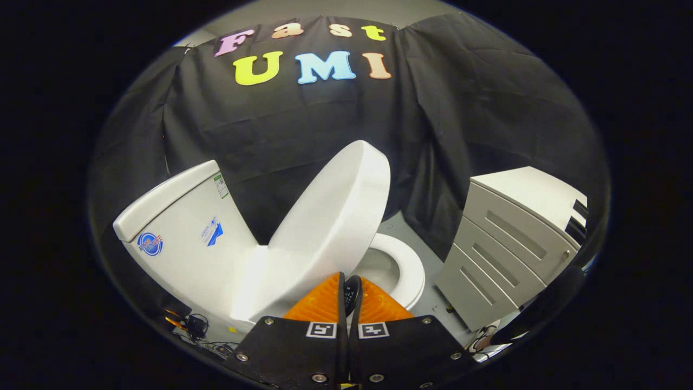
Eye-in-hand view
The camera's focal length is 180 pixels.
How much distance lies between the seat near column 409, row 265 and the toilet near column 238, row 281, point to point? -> 38.5 centimetres
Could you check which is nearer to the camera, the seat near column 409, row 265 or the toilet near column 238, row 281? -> the toilet
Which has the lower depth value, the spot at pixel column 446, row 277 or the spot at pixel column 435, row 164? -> the spot at pixel column 446, row 277
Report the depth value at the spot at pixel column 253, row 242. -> 43.1 centimetres
